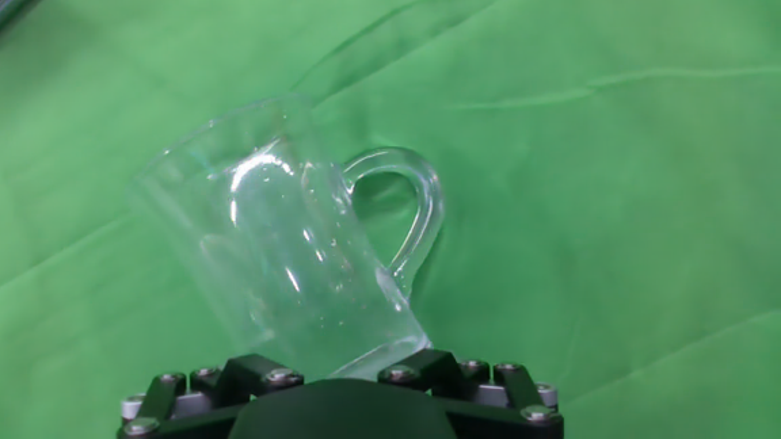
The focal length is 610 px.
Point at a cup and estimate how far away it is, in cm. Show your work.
Position in the image: (246, 190)
Edges: (212, 307), (422, 159)
Apparent span = √((422 − 212)² + (307 − 159)²) = 257 px
Real span ≈ 12.7 cm
Depth = focal length × real span / apparent span = 610 × 12.7 / 257 = 30.1 cm
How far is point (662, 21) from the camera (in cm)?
29.6
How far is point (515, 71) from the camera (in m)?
0.304
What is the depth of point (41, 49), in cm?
34.0
